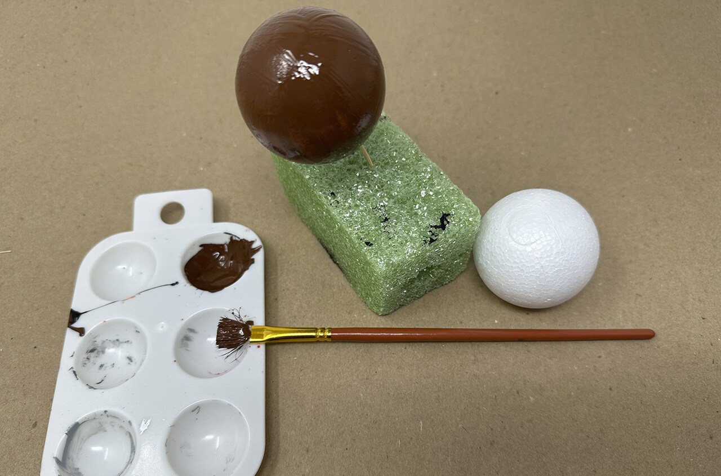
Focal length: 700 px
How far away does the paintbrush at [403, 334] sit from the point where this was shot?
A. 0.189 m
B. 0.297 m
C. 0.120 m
B. 0.297 m
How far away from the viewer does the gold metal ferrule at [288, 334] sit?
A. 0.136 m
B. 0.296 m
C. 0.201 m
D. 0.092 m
B. 0.296 m
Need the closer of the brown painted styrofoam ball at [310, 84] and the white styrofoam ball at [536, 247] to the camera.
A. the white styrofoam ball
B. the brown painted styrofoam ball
B. the brown painted styrofoam ball
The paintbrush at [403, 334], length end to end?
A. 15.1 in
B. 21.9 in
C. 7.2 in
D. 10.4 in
C. 7.2 in
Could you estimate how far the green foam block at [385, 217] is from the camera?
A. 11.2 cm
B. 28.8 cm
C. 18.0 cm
B. 28.8 cm
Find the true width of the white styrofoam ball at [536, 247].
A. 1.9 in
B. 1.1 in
A. 1.9 in
